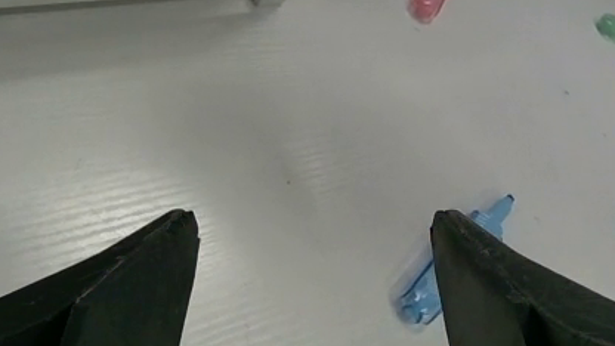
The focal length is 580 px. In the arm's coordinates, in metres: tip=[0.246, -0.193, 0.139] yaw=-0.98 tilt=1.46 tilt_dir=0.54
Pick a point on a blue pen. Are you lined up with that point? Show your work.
Blue pen: pixel (417, 305)
Where the gripper would land if lowered straight down: (195, 340)
Gap right in the image: about 0.110 m
Gap up in the image: about 0.028 m
Image right, in the arm's axes = (cos(yaw), sin(yaw)) = (cos(-0.98), sin(-0.98)) = (0.557, -0.830)
Image up, in the arm's axes = (-sin(yaw), cos(yaw)) = (0.830, 0.557)
Move = gap right * image right + gap up * image up = 0.110 * (0.557, -0.830) + 0.028 * (0.830, 0.557) = (0.085, -0.076) m
Goal = tip + move = (0.246, -0.193) + (0.085, -0.076) = (0.331, -0.269) m
Distance to move = sqrt(0.085^2 + (-0.076)^2) = 0.114 m
Lined up (within 0.02 m)? 0.114 >= 0.02, so no
